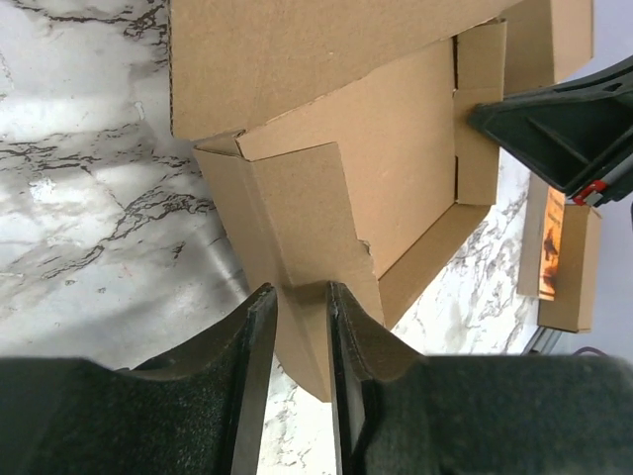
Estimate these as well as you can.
Q: Which is nearer in depth, point [484, 124] or point [188, 337]?
A: point [188, 337]
Q: Let me know the depth of point [46, 45]. In inches, please. Number only.
A: 4.9
Q: I want to know how far point [546, 418] is from the camera. In inches, please. Number only.
A: 1.2
Q: please estimate depth for point [419, 239]
In inches, please. Number only.
A: 11.0
Q: Do you think point [106, 29] or point [425, 232] is closer to the camera?
A: point [106, 29]
